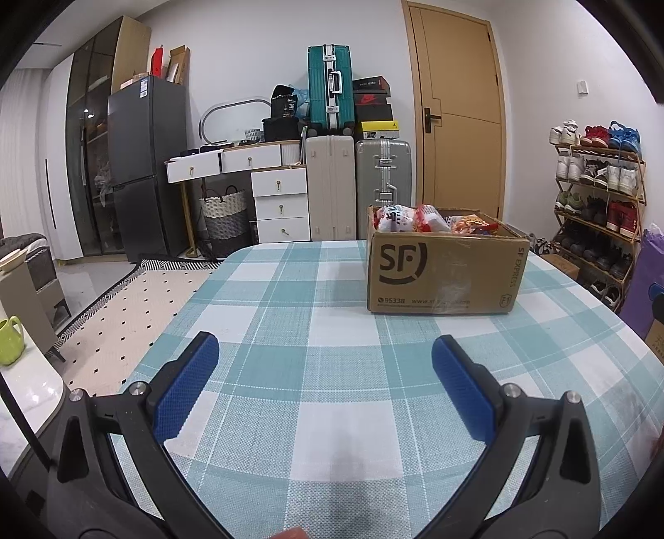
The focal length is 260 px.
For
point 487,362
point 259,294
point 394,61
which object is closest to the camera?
point 487,362

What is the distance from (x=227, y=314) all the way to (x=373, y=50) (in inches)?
104.89

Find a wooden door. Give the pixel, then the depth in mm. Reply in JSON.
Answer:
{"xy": [461, 116], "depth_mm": 2108}

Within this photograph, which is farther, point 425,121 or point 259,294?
point 425,121

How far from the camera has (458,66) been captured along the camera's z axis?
186.6cm

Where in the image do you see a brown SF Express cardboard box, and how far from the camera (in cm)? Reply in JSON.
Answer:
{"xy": [446, 270], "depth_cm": 31.1}

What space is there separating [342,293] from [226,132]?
219.4cm

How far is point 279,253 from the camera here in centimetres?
59.2

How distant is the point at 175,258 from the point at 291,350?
6.878 feet

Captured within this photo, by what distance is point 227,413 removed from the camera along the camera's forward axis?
201 millimetres

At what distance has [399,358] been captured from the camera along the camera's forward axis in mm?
271

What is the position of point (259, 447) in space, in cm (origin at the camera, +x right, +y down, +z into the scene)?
(-5.6, 15.8, 17.0)

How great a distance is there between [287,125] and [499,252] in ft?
6.15

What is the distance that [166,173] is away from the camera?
1.76 meters

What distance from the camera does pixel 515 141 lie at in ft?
6.86

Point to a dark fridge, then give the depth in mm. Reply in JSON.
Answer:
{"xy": [145, 166], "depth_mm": 1661}

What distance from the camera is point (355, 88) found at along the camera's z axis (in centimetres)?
176.3

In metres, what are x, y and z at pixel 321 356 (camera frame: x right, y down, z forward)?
(-0.004, 0.109, 0.279)

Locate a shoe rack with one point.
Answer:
(598, 207)

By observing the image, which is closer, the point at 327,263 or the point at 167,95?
the point at 327,263

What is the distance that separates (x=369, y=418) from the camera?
19.7cm
